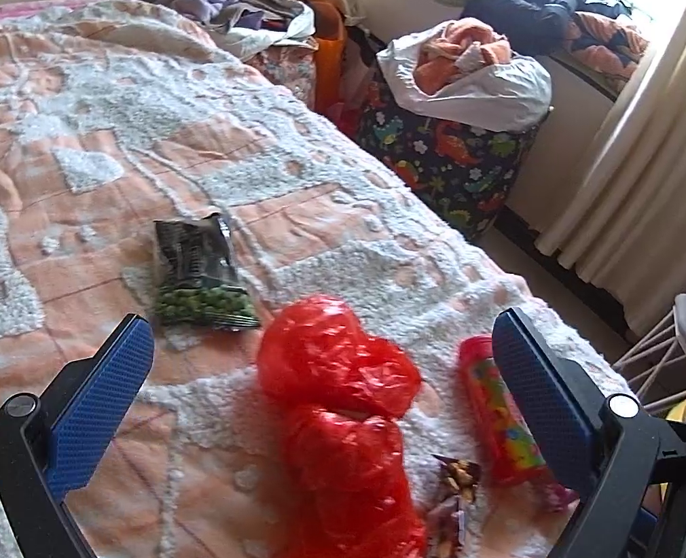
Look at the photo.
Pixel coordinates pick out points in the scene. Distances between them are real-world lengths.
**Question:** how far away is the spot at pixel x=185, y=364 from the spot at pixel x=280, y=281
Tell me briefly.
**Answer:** Just about 3.0 in.

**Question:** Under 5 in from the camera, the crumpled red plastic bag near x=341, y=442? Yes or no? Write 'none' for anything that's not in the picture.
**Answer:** No

